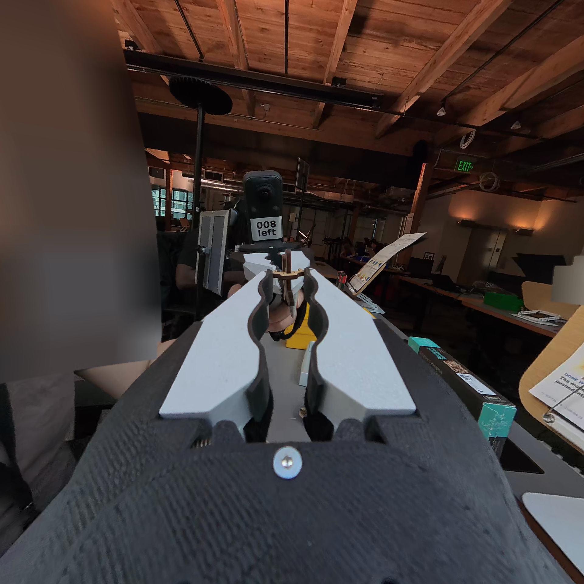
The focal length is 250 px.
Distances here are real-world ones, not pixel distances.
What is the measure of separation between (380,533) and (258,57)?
479.6 cm

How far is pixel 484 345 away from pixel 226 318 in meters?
2.797

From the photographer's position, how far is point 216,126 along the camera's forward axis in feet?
15.556

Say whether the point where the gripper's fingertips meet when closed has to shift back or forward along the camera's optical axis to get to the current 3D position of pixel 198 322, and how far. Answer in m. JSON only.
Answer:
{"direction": "back", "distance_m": 0.060}

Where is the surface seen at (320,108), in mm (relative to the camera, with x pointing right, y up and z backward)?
(466, 3002, -4014)

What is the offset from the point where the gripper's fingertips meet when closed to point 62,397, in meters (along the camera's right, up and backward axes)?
(-0.302, -0.152, -0.171)

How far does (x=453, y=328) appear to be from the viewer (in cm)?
383.3

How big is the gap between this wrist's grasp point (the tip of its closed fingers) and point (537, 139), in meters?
6.033

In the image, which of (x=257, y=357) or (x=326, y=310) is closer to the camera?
(x=257, y=357)

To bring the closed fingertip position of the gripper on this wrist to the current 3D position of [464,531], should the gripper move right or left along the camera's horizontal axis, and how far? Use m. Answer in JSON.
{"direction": "right", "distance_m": 0.031}

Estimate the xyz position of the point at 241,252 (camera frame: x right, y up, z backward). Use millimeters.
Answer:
(-56, 43, -272)

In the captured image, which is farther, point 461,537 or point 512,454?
point 512,454

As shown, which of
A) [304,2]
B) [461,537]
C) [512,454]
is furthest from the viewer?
[304,2]

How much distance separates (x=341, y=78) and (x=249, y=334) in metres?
4.538

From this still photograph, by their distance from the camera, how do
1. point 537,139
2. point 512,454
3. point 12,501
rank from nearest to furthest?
point 12,501 → point 512,454 → point 537,139

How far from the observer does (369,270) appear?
1.353 m

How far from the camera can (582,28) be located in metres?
2.442

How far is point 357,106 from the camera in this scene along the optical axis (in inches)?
138.53

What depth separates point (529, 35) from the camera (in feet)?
8.521

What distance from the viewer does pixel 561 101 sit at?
3.496 m

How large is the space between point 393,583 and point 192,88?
84.76 inches

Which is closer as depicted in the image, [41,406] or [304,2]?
[41,406]

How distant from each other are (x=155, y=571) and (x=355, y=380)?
5.5cm

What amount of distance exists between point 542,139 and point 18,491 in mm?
6064

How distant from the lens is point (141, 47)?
10.583 feet

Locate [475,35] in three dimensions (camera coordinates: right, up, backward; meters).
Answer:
(1.763, 2.462, -2.354)

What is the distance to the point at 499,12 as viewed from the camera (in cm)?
211.9
